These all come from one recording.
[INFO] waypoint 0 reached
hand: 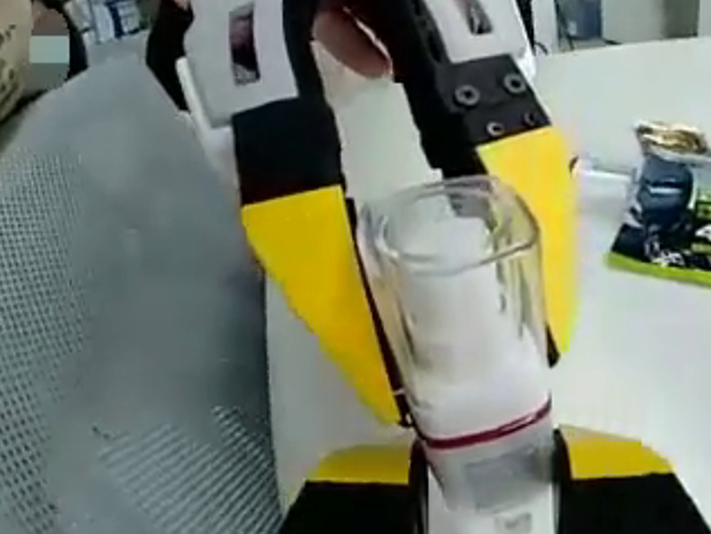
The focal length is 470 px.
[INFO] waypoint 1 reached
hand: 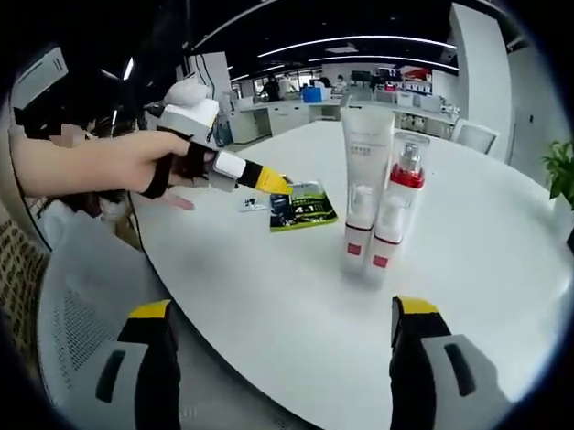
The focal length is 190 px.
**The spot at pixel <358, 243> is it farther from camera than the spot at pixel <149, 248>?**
No

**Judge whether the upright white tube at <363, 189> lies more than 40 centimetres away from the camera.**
No

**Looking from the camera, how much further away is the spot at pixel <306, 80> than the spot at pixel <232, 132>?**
~114 centimetres

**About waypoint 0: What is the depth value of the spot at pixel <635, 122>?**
~36 centimetres

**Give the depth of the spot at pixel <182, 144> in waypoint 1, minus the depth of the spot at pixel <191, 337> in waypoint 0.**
-7 centimetres

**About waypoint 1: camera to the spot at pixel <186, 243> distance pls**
~33 centimetres

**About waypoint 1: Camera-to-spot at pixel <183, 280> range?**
~26 centimetres

